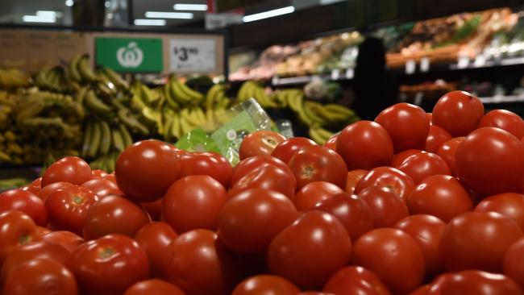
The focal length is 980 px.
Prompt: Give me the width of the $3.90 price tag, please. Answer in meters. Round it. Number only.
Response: 0.2

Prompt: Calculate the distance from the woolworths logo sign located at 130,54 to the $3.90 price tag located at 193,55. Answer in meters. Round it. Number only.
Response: 0.3

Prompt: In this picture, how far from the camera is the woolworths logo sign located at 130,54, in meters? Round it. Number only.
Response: 4.2

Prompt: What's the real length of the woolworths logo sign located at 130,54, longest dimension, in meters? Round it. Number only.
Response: 0.3

